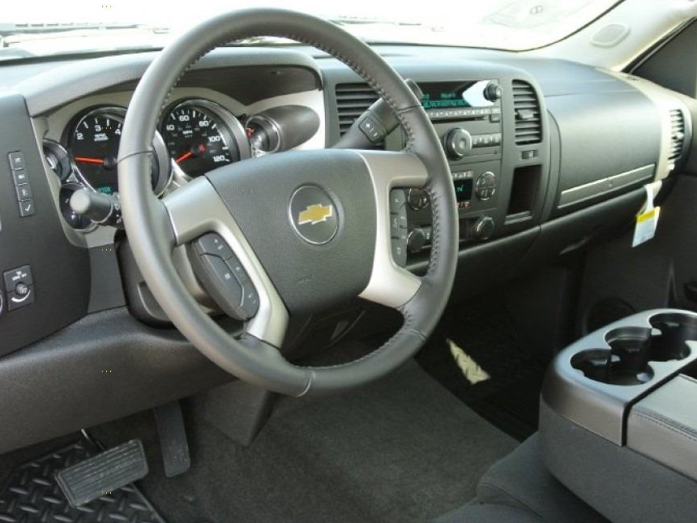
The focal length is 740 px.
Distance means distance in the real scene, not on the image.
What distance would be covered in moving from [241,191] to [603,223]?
1.66 meters

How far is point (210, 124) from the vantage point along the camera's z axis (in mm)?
1385

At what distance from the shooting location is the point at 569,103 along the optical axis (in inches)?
86.1

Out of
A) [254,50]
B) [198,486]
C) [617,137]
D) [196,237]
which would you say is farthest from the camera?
[617,137]

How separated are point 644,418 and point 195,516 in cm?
114

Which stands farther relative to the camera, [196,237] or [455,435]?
[455,435]

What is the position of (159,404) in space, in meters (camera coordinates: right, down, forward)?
(-0.40, 0.30, 1.56)

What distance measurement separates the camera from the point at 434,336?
2493mm

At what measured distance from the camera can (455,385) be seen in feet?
7.80

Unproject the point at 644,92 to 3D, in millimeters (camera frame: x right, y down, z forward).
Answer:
(990, -563, 2480)

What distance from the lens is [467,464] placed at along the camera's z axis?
6.70ft

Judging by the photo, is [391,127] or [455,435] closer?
[391,127]

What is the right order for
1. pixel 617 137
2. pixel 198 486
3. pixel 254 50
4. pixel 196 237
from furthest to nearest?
pixel 617 137 > pixel 198 486 > pixel 254 50 > pixel 196 237

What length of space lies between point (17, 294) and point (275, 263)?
1.41 ft

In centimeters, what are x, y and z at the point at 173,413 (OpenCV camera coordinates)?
(-47, 41, 198)

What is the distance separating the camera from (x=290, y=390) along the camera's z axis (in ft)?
3.36

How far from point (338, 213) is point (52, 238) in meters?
0.47

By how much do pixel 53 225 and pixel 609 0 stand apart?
82.0 inches

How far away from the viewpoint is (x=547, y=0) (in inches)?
99.2

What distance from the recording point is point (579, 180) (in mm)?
2189

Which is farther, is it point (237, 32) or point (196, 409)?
point (196, 409)

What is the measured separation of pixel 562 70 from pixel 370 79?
1421 mm

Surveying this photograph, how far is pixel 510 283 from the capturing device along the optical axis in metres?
2.67
